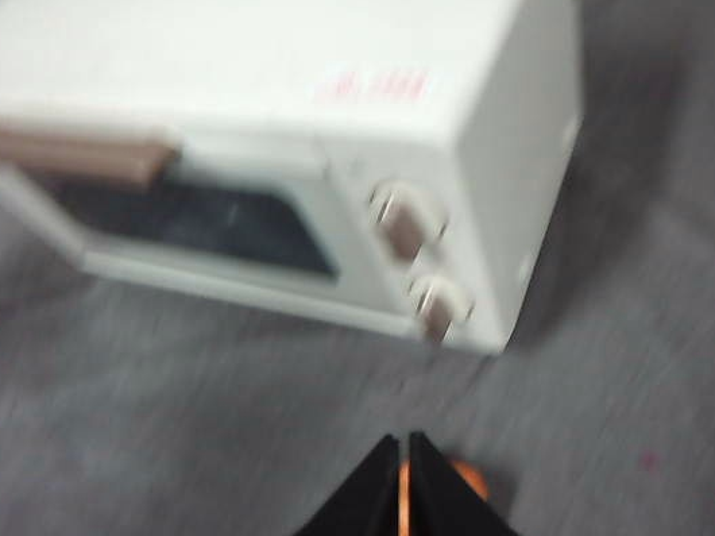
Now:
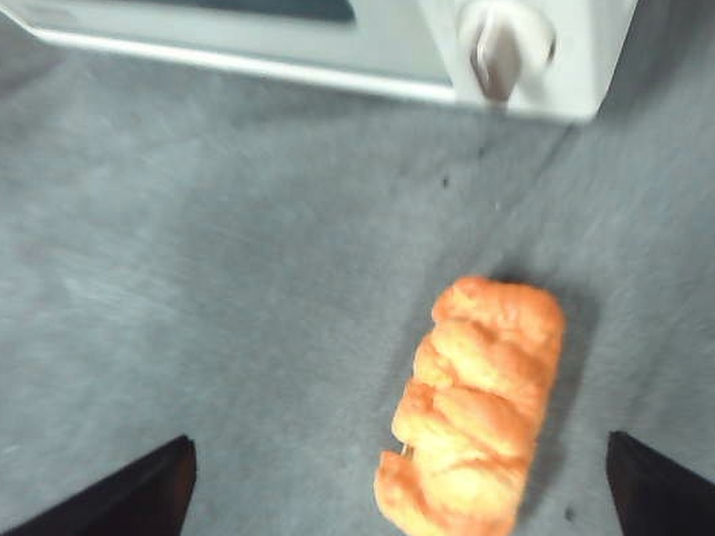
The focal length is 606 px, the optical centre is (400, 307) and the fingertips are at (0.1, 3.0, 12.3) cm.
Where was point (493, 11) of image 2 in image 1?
[432, 284]
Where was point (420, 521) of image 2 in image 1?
out of view
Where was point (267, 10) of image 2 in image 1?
[275, 260]
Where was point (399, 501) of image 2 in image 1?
out of view
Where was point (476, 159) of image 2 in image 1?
[424, 372]
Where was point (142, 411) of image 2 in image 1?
out of view
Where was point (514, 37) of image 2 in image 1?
[446, 301]
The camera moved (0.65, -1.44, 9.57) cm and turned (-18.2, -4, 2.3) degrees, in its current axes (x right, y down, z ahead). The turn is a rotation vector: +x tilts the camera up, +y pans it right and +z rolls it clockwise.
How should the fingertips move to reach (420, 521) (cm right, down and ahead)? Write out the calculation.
Match in image 1: out of view, so can't triangulate
Depth by eye ≈ 22.9 cm
Right of the camera = (x − centre x) × depth / focal length = (420 − 400) × 22.9 / 606 = 0.8 cm
Down from the camera = (y − centre y) × depth / focal length = (521 − 307) × 22.9 / 606 = 8.1 cm
Offset = (right, down, depth) − fingertips = (0.8, 8.1, 22.9) − (0.1, 3.0, 12.3) = (0.7, 5.1, 10.6) cm
Would the fingertips close on that exact spot? no
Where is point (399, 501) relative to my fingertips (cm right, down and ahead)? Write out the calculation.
Match in image 1: out of view, so can't triangulate
Depth by eye ≈ 23.4 cm
Right of the camera = (x − centre x) × depth / focal length = (399 − 400) × 23.4 / 606 = 0.0 cm
Down from the camera = (y − centre y) × depth / focal length = (501 − 307) × 23.4 / 606 = 7.5 cm
Offset = (right, down, depth) − fingertips = (0.0, 7.5, 23.4) − (0.1, 3.0, 12.3) = (-0.1, 4.5, 11.1) cm
Would the fingertips close on that exact spot? no
